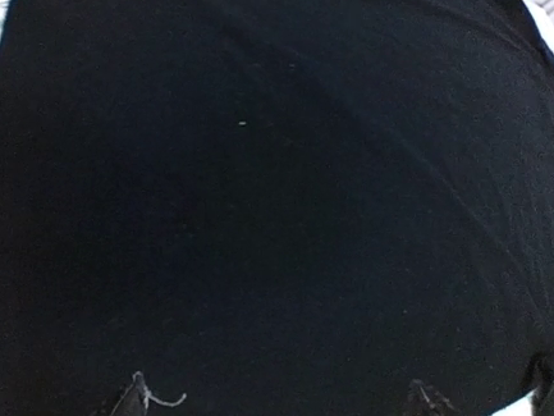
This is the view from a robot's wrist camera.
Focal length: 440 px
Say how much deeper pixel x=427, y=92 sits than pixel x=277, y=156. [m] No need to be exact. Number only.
0.09
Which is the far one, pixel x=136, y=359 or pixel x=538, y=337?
pixel x=538, y=337
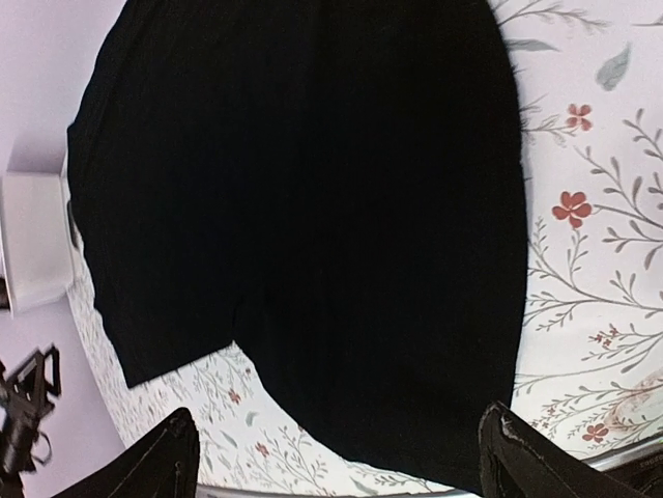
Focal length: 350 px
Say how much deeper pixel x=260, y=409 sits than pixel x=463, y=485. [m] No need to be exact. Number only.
0.11
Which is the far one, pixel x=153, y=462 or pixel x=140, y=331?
pixel x=140, y=331
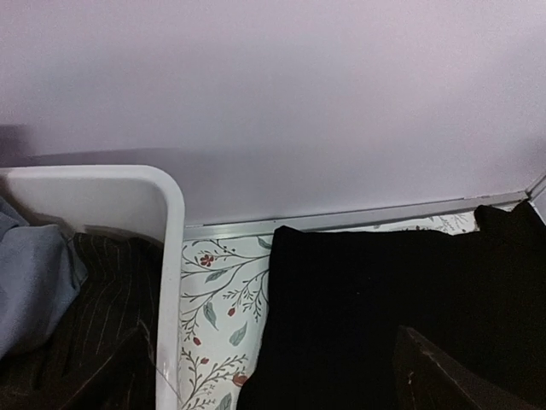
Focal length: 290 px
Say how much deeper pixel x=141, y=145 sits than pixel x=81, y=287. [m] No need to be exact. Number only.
0.05
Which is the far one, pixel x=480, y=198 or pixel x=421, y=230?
pixel x=480, y=198
